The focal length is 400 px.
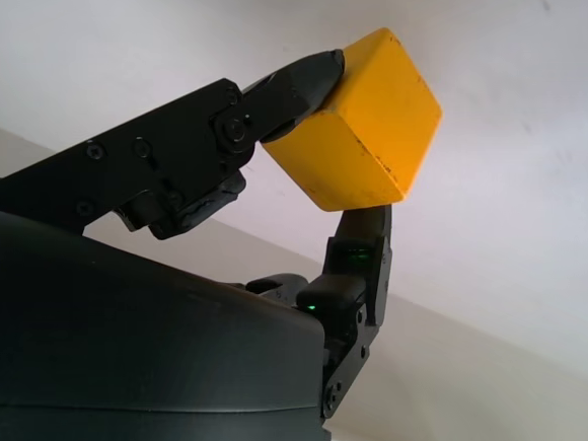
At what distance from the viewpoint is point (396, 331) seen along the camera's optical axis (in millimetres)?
713

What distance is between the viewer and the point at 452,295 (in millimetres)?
466

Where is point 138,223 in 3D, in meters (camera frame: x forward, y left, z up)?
(0.084, 0.033, -0.001)

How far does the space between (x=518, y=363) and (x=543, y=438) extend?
1.139 ft

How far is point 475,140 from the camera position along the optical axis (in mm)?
230

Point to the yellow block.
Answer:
(365, 131)

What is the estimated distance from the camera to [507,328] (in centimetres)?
49.3

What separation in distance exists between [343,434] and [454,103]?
2.065 feet

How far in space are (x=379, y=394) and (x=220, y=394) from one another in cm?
73.9

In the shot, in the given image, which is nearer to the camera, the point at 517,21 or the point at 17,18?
the point at 517,21

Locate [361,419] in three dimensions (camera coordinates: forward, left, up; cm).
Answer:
(70.1, -11.9, -35.1)

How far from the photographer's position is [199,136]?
8.6cm

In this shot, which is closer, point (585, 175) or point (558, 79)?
point (558, 79)

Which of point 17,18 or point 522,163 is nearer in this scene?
point 522,163

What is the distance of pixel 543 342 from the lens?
48.8 centimetres

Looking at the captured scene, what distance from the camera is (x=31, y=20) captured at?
30.5 cm

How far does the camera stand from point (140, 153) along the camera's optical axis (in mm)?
79

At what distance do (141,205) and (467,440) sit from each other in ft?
2.945
